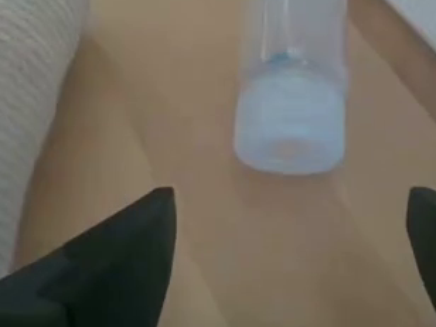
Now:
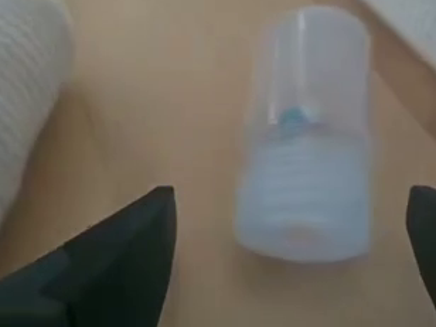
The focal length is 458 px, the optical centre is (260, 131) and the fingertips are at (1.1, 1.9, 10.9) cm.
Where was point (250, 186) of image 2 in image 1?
[247, 112]
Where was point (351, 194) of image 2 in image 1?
[329, 118]
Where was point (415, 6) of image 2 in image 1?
out of view
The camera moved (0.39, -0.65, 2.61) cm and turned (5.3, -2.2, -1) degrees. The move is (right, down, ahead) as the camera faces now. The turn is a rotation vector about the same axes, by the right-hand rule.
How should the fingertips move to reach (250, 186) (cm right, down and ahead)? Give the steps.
Same point in image 1: (247, 112)
Lens distortion: small
Without the rotation = (247, 112) rotated by (-5.3, 2.2, 1) degrees = (265, 154)
Parallax in y = 154 - 186 = -32 px
Pixels from centre = 154 - 131 = 23 px
Depth = (focal length * move down - pixels from centre * move ahead) / parallax = (458 * (-0.65) - 23 * 2.61) / (-32) = (-297.7 - 60.03) / (-32) = -357.73 / (-32) = 11.2 cm
Right of the camera = (x - centre x) * depth / focal length = (250 - 260) * 11.2 / 458 = -0.2 cm
Down from the camera = (y - centre y) * depth / focal length = (186 - 131) * 11.2 / 458 = 1.3 cm
From the fingertips = (right, down, depth) - fingertips = (-0.2, 1.3, 11.2) - (1.1, 1.9, 10.9) = (-1.3, -0.6, 0.3) cm
Between the fingers? yes
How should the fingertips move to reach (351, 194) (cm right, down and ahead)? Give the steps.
Same point in image 1: (329, 118)
Lens distortion: small
Without the rotation = (329, 118) rotated by (-5.3, 2.2, 1) degrees = (347, 162)
Parallax in y = 162 - 194 = -32 px
Pixels from centre = 162 - 131 = 31 px
Depth = (focal length * move down - pixels from centre * move ahead) / parallax = (458 * (-0.65) - 31 * 2.61) / (-32) = (-297.7 - 80.91) / (-32) = -378.61 / (-32) = 11.8 cm
Right of the camera = (x - centre x) * depth / focal length = (351 - 260) * 11.8 / 458 = 2.3 cm
Down from the camera = (y - centre y) * depth / focal length = (194 - 131) * 11.8 / 458 = 1.6 cm
From the fingertips = (right, down, depth) - fingertips = (2.3, 1.6, 11.8) - (1.1, 1.9, 10.9) = (1.2, -0.3, 0.9) cm
Between the fingers? maybe
